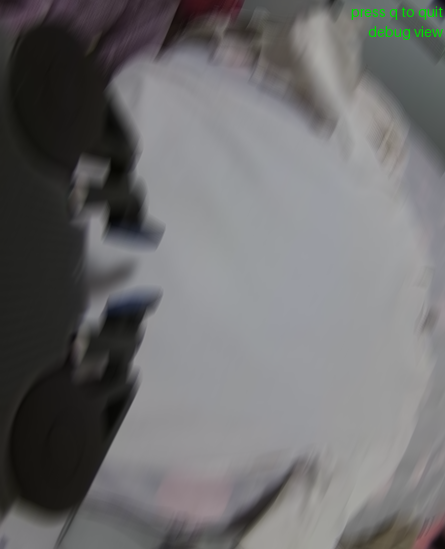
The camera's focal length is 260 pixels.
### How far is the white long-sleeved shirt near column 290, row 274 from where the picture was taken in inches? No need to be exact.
10 inches

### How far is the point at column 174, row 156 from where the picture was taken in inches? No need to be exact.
10 inches

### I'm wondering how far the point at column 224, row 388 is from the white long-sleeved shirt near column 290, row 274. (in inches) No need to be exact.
5 inches

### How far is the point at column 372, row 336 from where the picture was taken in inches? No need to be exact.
11 inches

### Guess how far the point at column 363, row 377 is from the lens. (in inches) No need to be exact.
10 inches

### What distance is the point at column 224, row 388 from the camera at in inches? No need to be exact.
8 inches

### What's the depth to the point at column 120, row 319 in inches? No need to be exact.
4 inches

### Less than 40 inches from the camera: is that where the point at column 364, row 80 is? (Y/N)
Y

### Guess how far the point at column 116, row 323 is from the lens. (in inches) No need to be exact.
4 inches

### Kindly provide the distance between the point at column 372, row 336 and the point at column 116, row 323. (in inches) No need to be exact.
12 inches

